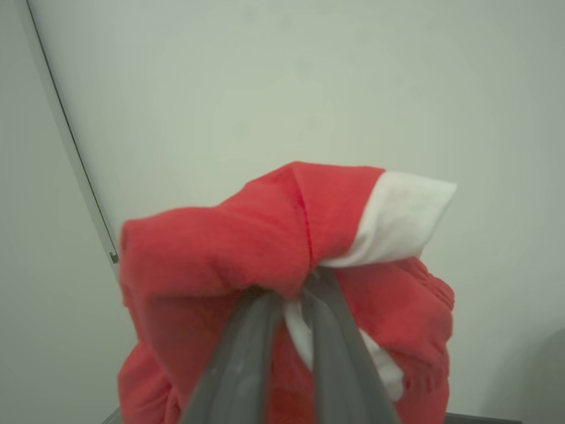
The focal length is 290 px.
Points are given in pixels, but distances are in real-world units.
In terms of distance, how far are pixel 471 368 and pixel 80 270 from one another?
976 millimetres

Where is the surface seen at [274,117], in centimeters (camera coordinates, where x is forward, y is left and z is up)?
(56.9, 1.3, 17.8)

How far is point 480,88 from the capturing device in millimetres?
401

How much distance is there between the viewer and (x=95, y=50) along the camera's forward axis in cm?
73.2

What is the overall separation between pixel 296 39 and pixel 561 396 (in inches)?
25.28

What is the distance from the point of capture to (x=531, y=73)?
36.8 centimetres

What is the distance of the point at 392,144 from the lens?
1.575ft

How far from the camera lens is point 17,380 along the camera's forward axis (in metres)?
0.67

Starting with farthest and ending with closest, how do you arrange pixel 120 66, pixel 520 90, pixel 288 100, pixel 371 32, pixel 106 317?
pixel 106 317
pixel 120 66
pixel 288 100
pixel 371 32
pixel 520 90

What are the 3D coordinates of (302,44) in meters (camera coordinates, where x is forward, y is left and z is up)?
(0.505, -0.035, 0.278)

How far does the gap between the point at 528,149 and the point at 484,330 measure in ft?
1.04

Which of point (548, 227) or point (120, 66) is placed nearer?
point (548, 227)

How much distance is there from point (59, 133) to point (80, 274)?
0.38 meters

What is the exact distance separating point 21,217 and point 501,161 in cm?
101.8

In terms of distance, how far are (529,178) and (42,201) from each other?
104.7 centimetres

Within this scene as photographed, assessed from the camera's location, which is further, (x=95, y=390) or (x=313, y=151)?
(x=95, y=390)

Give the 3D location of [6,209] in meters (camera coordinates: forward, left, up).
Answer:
(0.718, 0.647, 0.006)

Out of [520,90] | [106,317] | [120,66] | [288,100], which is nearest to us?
[520,90]

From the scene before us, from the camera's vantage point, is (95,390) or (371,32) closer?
(371,32)

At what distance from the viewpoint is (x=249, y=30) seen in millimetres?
539

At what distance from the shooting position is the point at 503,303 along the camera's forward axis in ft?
1.50

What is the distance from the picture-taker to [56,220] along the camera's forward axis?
2.630 ft

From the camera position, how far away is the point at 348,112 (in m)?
0.50
